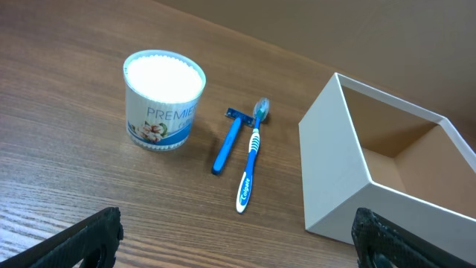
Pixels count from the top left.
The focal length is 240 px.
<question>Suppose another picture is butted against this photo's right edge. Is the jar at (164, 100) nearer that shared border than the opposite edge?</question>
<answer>No.</answer>
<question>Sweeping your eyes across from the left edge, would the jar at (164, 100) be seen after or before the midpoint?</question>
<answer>Before.</answer>
